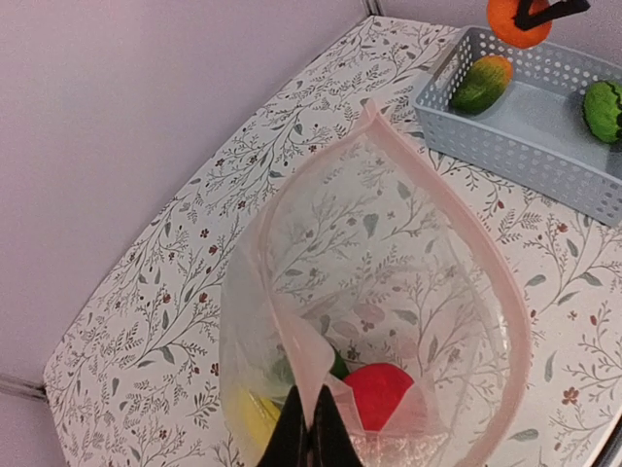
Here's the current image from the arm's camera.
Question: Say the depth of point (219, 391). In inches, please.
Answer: Roughly 14.3 in.

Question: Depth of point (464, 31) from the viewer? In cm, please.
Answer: It's about 38.6 cm away.

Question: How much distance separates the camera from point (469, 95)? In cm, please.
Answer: Close to 38.2 cm.

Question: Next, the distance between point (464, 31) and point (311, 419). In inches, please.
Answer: My estimate is 20.0 in.

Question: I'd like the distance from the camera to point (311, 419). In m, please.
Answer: I'd say 0.074 m.

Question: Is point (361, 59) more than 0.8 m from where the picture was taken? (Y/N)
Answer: N

